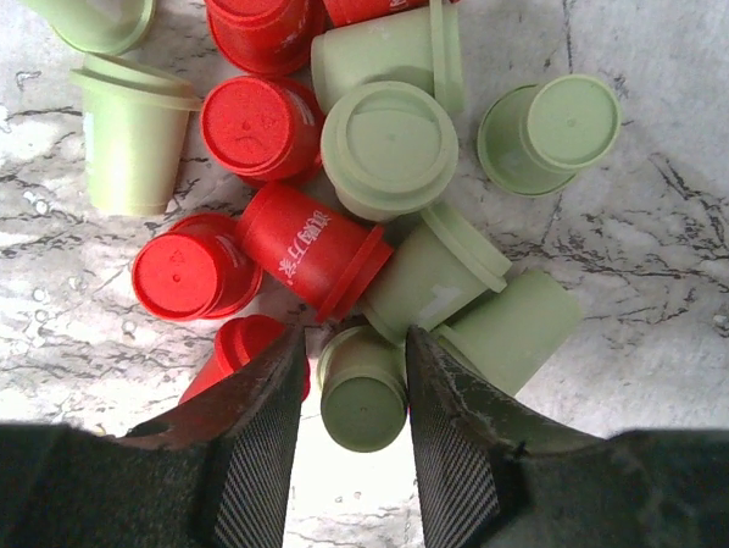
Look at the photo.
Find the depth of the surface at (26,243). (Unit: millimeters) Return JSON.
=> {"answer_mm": 172}
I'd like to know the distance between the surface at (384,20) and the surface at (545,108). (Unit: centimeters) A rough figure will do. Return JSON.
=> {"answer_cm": 5}
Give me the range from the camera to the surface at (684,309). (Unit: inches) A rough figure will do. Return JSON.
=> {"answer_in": 7}
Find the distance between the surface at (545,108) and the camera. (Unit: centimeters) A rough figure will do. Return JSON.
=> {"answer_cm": 12}
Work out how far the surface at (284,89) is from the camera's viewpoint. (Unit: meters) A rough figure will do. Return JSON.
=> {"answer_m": 0.14}
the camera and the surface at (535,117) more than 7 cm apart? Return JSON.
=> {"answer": true}
